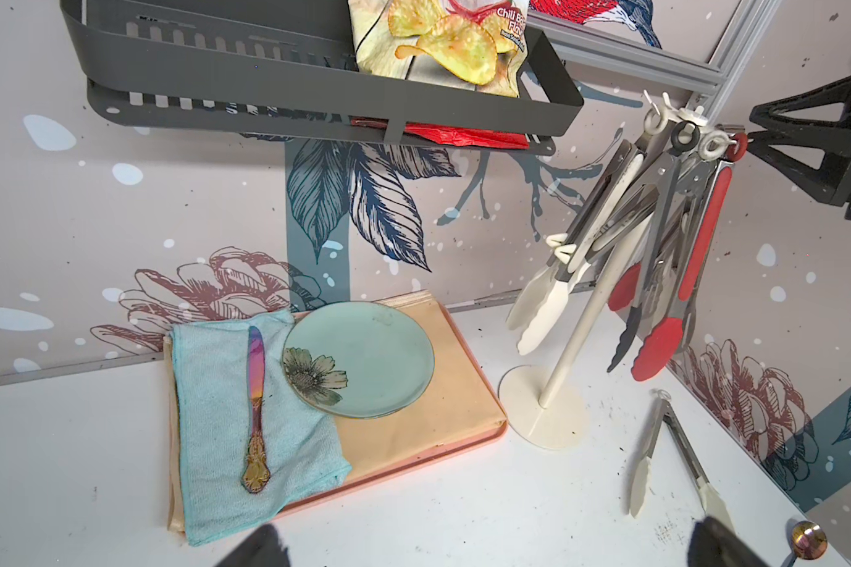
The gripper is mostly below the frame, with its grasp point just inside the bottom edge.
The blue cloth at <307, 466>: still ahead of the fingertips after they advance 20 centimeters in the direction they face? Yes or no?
yes
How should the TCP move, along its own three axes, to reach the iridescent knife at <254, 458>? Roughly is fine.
Using the gripper's own axes, the move from the fingertips to the iridescent knife at <254, 458> is 24 centimeters to the left, 25 centimeters down and 26 centimeters forward.
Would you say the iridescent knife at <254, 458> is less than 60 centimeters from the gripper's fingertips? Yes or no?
yes
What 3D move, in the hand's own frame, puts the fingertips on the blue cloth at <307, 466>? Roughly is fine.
In the end effector's own frame, reaching the blue cloth at <307, 466> takes a move of 18 centimeters to the left, 24 centimeters down and 25 centimeters forward.
